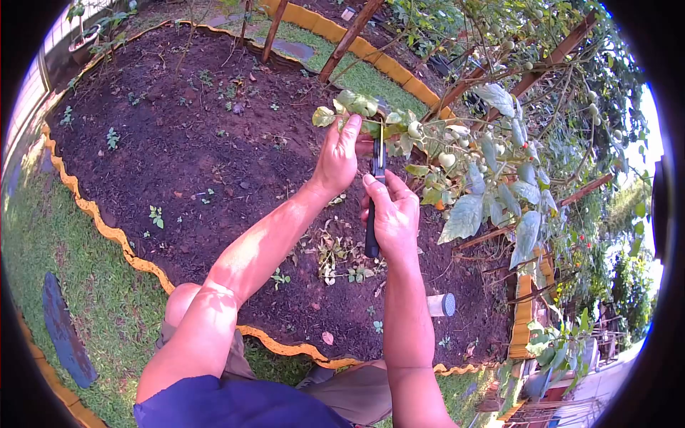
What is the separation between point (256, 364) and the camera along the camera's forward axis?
58.5cm

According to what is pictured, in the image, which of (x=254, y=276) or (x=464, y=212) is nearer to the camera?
(x=464, y=212)

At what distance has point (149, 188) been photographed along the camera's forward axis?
0.488 meters

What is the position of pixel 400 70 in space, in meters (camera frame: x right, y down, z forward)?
(0.508, -1.077, 1.391)

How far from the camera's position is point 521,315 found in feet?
4.952

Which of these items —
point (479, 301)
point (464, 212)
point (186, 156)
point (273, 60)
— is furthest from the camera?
point (479, 301)

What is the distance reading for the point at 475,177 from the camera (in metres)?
0.131

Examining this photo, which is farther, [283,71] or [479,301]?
[479,301]

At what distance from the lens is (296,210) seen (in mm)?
309

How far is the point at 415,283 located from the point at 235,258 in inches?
10.43

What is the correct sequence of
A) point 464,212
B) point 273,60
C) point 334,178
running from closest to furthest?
1. point 464,212
2. point 334,178
3. point 273,60

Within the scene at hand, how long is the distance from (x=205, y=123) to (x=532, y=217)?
2.901 ft

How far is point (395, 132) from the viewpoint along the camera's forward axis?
0.942 ft

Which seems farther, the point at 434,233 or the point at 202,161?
the point at 434,233

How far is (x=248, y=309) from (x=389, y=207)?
0.493m

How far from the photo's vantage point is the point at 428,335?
0.290 m

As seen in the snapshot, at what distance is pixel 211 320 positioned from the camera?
0.222 m

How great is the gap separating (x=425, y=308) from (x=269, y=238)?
0.847 ft

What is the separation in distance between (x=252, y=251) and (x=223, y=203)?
362 millimetres

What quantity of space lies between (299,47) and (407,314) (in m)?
1.530

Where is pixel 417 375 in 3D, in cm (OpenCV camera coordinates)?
(13.2, 26.6, 25.7)

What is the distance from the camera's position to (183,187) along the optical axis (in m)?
0.552

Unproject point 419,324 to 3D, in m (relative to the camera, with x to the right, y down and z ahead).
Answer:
(0.131, 0.177, 0.287)
